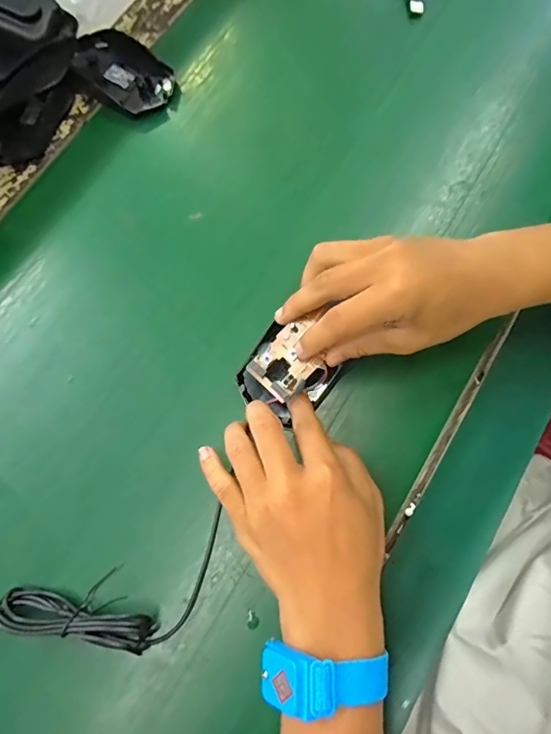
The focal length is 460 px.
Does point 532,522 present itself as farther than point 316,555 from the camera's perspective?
Yes

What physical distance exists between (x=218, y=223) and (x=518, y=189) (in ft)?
0.882

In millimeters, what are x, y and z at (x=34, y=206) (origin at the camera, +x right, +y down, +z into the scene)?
(-211, -141, 403)

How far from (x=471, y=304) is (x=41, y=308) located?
1.059 feet

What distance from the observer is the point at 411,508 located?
312 mm

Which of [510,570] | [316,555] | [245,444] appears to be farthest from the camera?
[510,570]

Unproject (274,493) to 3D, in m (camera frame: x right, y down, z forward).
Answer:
(-0.001, 0.073, 0.265)

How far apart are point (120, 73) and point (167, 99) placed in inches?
2.12

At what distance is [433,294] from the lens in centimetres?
26.7

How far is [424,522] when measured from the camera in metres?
0.310

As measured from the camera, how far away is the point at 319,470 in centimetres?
26.8

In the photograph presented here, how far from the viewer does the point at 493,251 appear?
0.914ft

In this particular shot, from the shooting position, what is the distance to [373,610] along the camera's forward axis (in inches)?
10.09

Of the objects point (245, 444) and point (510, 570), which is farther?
point (510, 570)

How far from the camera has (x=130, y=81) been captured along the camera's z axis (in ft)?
1.406

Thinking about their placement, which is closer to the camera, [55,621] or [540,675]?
[55,621]

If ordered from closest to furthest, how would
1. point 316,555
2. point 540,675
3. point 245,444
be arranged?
point 316,555 → point 245,444 → point 540,675

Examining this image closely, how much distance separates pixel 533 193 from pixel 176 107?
322mm

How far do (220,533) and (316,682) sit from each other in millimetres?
115

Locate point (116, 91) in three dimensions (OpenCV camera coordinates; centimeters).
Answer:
(-14.9, -25.9, 43.2)

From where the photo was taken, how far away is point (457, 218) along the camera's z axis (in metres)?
0.374

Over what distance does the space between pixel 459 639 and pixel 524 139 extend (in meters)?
0.428

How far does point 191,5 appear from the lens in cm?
45.7
